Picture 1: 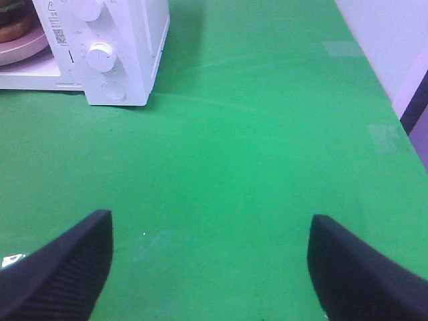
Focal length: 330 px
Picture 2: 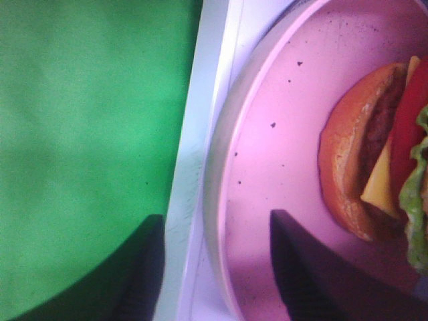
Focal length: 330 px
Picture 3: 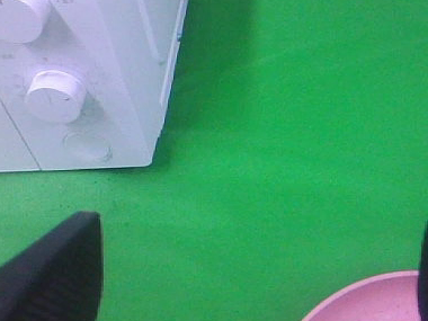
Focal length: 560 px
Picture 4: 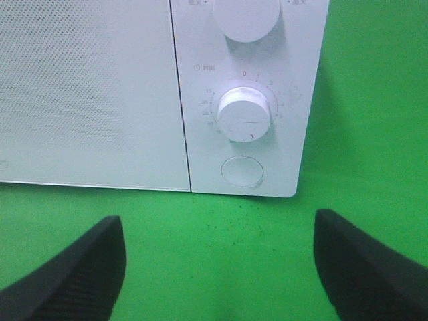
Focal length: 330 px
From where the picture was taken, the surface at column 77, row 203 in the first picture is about 16.6 in away.
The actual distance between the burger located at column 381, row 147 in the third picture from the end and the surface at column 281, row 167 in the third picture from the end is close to 1.9 in.
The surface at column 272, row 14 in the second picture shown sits 6.7 in from the camera.
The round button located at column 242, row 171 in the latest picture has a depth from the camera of 11.0 in.
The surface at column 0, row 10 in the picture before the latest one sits 13.3 in from the camera.
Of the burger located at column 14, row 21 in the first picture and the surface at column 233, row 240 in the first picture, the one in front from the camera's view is the surface at column 233, row 240 in the first picture.
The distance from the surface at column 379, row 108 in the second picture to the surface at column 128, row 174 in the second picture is 5.6 in.
